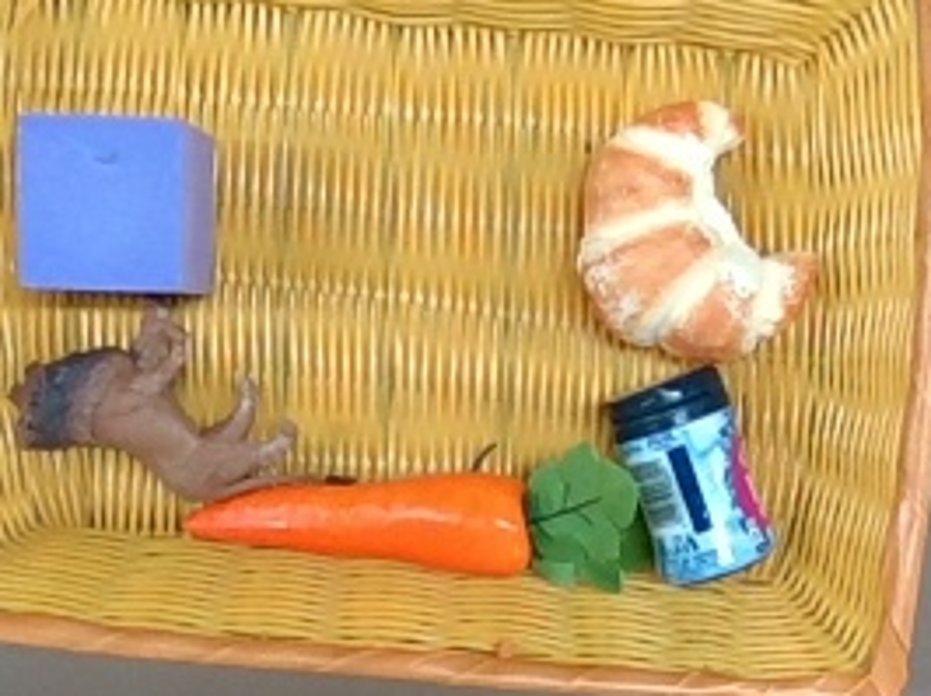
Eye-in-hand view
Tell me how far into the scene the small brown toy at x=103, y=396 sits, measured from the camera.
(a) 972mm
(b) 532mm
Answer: (b)
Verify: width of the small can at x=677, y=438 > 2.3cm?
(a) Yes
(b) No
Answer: (a)
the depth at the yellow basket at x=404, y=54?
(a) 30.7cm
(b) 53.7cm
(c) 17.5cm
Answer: (b)
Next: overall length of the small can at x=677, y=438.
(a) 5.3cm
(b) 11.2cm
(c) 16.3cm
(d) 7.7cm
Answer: (d)
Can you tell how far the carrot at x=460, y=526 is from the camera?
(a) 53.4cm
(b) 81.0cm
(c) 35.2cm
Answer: (a)
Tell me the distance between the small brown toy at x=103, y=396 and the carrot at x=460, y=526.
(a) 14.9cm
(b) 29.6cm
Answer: (a)
